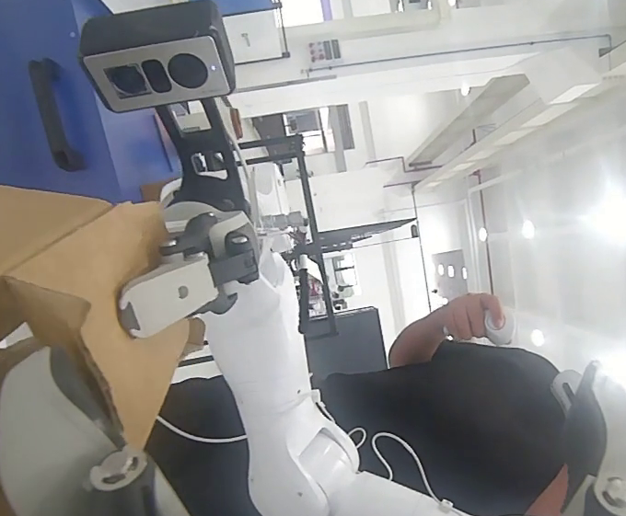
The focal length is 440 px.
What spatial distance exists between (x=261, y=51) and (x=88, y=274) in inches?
271.79

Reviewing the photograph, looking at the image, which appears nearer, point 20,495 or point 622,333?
point 20,495

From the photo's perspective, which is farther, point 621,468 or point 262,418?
point 262,418

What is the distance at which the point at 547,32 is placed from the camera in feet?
19.779

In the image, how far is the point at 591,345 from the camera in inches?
233.91

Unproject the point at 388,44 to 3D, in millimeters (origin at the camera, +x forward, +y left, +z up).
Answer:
(6342, -1011, 2808)

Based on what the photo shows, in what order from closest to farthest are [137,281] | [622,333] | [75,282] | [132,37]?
[75,282] → [137,281] → [132,37] → [622,333]

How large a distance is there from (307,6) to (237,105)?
1.610 m

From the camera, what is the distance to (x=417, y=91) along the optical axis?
6723 millimetres

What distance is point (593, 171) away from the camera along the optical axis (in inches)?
242.04

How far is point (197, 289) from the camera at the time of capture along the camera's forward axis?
20.9cm

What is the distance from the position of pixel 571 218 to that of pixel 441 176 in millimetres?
2415

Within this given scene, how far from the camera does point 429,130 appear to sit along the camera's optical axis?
819.7 centimetres

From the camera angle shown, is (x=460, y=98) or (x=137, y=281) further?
(x=460, y=98)

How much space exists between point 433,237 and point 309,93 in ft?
10.115

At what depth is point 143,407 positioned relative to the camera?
17.7 centimetres

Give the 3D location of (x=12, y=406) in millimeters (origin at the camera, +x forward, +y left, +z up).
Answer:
(98, 66, -32)

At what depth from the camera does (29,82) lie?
2.191ft

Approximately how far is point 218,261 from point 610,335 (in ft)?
23.217

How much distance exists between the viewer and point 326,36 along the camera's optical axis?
6.478 meters

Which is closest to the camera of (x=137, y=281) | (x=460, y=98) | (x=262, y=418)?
(x=137, y=281)

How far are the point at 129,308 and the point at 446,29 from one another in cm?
697.3

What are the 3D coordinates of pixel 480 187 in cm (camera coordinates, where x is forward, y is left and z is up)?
(789.9, -296.3, 127.6)
